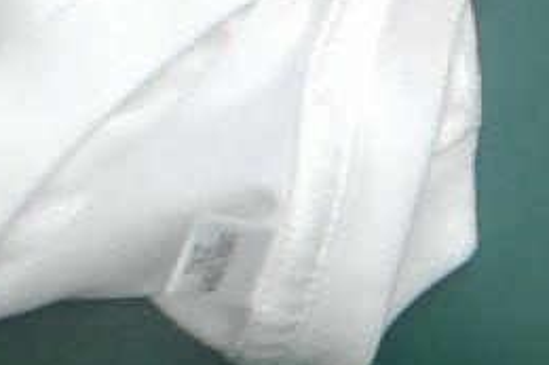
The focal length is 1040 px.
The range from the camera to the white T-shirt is 20 centimetres.
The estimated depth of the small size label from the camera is 18 centimetres.
